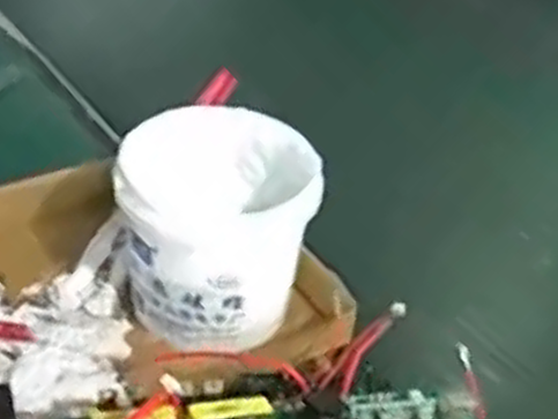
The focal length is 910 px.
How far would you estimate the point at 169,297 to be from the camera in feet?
1.846

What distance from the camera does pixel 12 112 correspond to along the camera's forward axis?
797 mm

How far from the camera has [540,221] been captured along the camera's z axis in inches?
57.88

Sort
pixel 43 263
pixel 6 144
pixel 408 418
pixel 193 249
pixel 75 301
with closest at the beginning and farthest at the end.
pixel 408 418, pixel 193 249, pixel 75 301, pixel 43 263, pixel 6 144

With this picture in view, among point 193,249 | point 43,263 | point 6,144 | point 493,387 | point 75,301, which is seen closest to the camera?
point 193,249

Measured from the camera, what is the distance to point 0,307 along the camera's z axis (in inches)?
24.25

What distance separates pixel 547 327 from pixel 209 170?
1015 mm

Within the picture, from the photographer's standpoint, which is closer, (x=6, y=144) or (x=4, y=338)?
(x=4, y=338)

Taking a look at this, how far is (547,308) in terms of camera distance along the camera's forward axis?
4.767ft

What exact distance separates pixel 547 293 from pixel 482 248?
0.127 meters

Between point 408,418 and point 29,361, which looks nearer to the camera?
point 408,418

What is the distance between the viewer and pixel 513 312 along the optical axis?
147.6 centimetres

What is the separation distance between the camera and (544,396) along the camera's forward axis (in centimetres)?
145.6

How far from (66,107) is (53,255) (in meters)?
0.176

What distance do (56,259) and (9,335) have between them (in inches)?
4.66

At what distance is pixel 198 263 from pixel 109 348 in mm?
93

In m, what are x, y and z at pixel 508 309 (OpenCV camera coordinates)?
(0.363, 0.160, 1.480)

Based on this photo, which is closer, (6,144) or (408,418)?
(408,418)

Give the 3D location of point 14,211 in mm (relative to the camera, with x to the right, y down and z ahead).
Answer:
(-199, 2, 675)

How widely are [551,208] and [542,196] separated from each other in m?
0.023

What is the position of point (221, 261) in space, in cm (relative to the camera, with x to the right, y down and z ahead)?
(-3.5, 3.1, 54.4)

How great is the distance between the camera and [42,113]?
79.5cm

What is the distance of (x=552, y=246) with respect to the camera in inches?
57.38
